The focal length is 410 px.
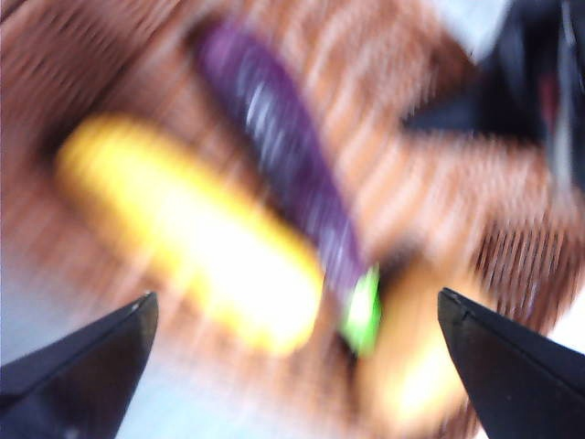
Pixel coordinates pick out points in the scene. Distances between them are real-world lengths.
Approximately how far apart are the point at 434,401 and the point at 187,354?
0.624 feet

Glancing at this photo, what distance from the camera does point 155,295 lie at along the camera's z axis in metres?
0.112

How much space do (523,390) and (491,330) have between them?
33 mm

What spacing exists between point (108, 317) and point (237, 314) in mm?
105

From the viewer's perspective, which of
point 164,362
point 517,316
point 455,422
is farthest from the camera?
point 517,316

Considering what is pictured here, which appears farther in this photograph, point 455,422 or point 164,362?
point 164,362

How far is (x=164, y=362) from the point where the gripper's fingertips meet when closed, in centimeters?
12.3

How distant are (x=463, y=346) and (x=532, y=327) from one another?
7.13 inches

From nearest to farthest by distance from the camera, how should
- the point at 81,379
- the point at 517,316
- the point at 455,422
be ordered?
the point at 455,422
the point at 81,379
the point at 517,316

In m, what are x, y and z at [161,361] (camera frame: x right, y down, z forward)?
(-0.073, 0.075, 0.220)

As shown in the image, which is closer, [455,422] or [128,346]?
[455,422]

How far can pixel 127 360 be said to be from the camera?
0.096m

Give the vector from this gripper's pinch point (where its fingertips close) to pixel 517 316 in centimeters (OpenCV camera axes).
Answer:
(13.5, 3.3, 12.6)

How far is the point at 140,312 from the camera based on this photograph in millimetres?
100

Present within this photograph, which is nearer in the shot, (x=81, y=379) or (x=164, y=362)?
(x=81, y=379)

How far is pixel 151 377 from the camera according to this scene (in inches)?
8.72

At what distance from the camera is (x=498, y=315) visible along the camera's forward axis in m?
0.094

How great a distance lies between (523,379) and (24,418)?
82 millimetres

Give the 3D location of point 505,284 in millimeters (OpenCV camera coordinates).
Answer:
(133, 42, 270)

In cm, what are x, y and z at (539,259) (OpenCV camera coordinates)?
(15.5, 2.5, 27.0)

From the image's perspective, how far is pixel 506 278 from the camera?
0.271 m

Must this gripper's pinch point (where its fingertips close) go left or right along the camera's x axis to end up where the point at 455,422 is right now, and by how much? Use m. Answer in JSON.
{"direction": "right", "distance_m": 0.020}

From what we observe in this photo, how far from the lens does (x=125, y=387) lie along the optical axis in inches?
3.82

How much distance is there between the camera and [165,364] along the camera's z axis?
22.2 cm

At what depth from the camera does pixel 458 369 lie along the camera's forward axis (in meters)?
0.109

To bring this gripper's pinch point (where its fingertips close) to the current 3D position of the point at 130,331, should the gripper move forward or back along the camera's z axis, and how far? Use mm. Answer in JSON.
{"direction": "back", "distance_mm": 38}
